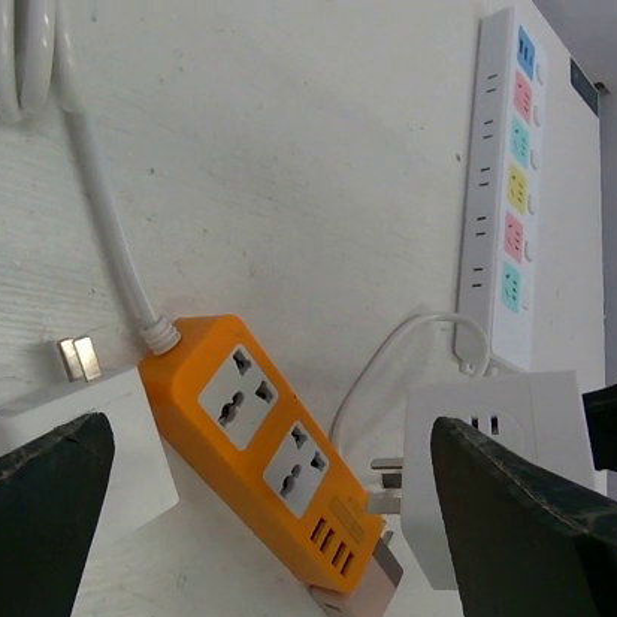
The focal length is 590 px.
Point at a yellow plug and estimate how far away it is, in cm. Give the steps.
Position in the image: (227, 410)
Endpoints: (216, 491), (312, 420)
Size in pixels = sqrt((312 - 216)^2 + (491 - 420)^2) = 119 px
Real size ≈ 5.5 cm
Depth = focal length * real size / size in pixels = 590 * 5.5 / 119 = 27.3 cm
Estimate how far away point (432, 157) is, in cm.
43.3
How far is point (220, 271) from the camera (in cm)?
28.3
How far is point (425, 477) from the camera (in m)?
0.19
